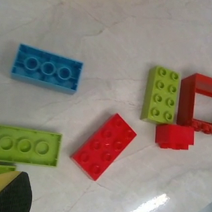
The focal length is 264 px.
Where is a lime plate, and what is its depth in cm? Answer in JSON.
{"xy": [23, 144], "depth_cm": 24.3}
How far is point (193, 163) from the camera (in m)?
0.314
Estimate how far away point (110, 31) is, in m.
0.314
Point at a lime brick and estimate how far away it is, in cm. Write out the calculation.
Pixel: (161, 94)
Edges: (156, 123), (166, 68)
Size in pixels = sqrt((166 - 156)^2 + (123 - 68)^2) = 56 px
Actual size: about 6.4 cm
Distance from the camera = focal length * actual size / size in pixels = 264 * 6.4 / 56 = 30.2 cm
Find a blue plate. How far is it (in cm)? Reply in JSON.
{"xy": [47, 68], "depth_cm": 26.1}
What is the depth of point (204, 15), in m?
0.374
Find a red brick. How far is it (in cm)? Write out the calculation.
Pixel: (104, 146)
Edges: (82, 169), (128, 124)
Size in pixels = sqrt((128 - 82)^2 + (169 - 124)^2) = 64 px
Actual size: about 6.4 cm
Distance from the camera = focal length * actual size / size in pixels = 264 * 6.4 / 64 = 26.4 cm
